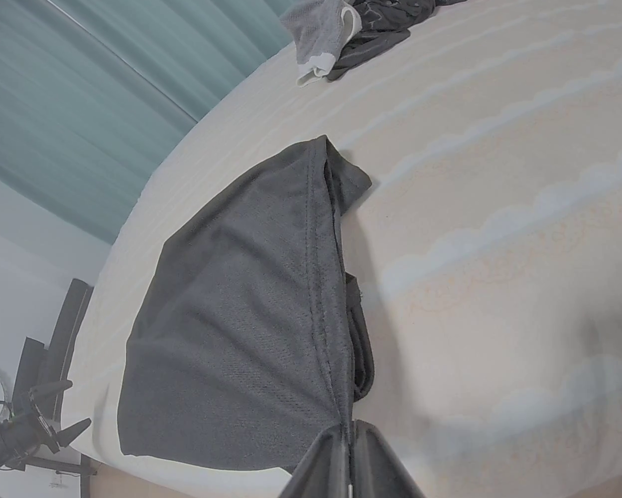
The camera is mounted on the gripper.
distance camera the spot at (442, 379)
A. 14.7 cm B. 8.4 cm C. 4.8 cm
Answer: B
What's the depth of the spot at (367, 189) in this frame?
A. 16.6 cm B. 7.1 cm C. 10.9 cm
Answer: A
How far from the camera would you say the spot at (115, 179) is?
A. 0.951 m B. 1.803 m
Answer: B
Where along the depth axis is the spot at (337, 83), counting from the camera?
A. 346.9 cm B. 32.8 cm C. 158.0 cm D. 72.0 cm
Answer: B
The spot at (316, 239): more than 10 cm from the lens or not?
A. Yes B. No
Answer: A
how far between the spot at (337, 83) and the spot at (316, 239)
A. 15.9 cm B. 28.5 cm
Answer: B
